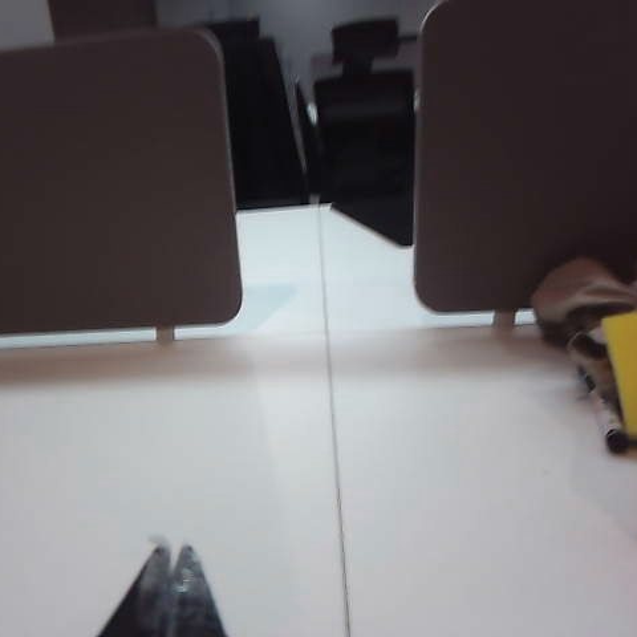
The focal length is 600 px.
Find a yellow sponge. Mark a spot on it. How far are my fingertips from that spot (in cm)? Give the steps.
Where the fingertips would meet: pixel (176, 551), depth: about 9.6 cm
Yellow sponge: pixel (628, 331), depth: about 49.7 cm
Forward = object depth - fingertip depth = 49.7 - 9.6 = 40.1 cm
Right of the fingertips: about 33.3 cm
Down from the fingertips: about -2.5 cm
Distance = sqrt(forward^2 + right^2 + down^2) = sqrt(40.1^2 + 33.3^2 + (-2.5)^2) = 52.2 cm
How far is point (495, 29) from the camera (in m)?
0.575
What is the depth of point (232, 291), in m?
0.713
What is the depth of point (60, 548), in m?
0.432
